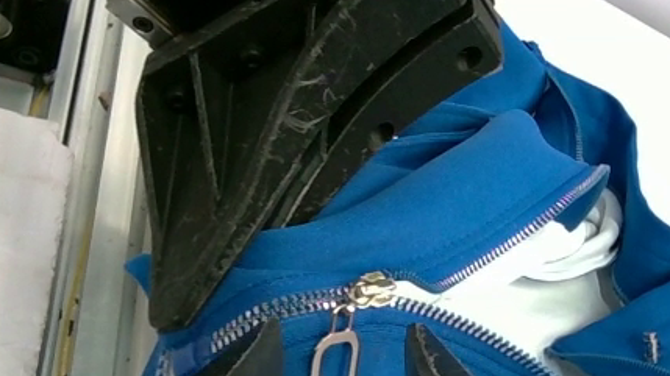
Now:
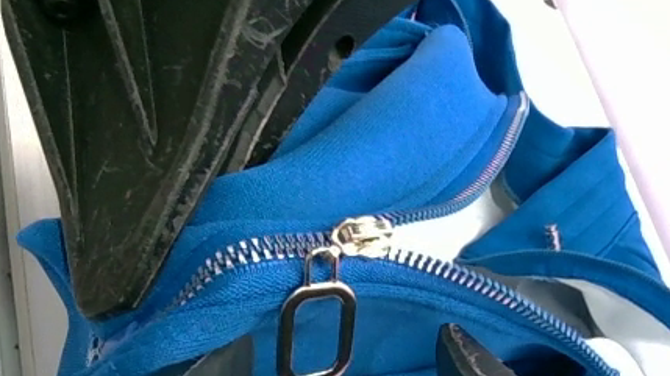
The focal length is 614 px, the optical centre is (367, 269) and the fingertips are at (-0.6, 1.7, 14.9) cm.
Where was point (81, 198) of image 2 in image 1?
[166, 239]
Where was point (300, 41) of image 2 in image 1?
[341, 126]
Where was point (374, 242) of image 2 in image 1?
[381, 295]
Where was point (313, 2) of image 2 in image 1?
[349, 97]
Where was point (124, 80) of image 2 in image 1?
[204, 153]
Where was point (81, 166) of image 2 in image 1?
[171, 215]
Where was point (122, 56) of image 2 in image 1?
[206, 136]
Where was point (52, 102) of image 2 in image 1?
[159, 168]
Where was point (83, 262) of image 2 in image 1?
[157, 287]
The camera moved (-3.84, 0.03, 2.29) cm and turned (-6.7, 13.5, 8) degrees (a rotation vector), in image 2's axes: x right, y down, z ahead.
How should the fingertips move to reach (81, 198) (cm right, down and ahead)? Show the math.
In image 1: (166, 239)
Lens distortion: small
Without the rotation = (166, 239) rotated by (6.7, -13.5, -8) degrees = (-22, 201)
Parallax in x = -22 - 81 = -103 px
Pixels from centre = -22 - 367 = -389 px
Depth = (focal length * move right - pixels from centre * move ahead) / parallax = (614 * (-3.84) - (-389) * 2.29) / (-103) = (-2357.76 - (-890.81)) / (-103) = -1466.95 / (-103) = 14.2 cm
Right of the camera = (x - centre x) * depth / focal length = (81 - 367) * 14.2 / 614 = -6.6 cm
Down from the camera = (y - centre y) * depth / focal length = (198 - 269) * 14.2 / 614 = -1.6 cm
From the fingertips = (right, down, depth) - fingertips = (-6.6, -1.6, 14.2) - (-0.6, 1.7, 14.9) = (-6.0, -3.3, -0.7) cm
Would closing now pinch that exact spot? no
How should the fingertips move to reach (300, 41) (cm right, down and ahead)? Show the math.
In image 1: (341, 126)
Lens distortion: small
Without the rotation = (341, 126) rotated by (6.7, -13.5, -8) degrees = (161, 56)
Parallax in x = 161 - 300 = -139 px
Pixels from centre = 161 - 367 = -206 px
Depth = (focal length * move right - pixels from centre * move ahead) / parallax = (614 * (-3.84) - (-206) * 2.29) / (-139) = (-2357.76 - (-471.74)) / (-139) = -1886.02 / (-139) = 13.6 cm
Right of the camera = (x - centre x) * depth / focal length = (300 - 367) * 13.6 / 614 = -1.5 cm
Down from the camera = (y - centre y) * depth / focal length = (41 - 269) * 13.6 / 614 = -5.1 cm
From the fingertips = (right, down, depth) - fingertips = (-1.5, -5.1, 13.6) - (-0.6, 1.7, 14.9) = (-0.9, -6.8, -1.3) cm
Would closing now pinch that exact spot? no
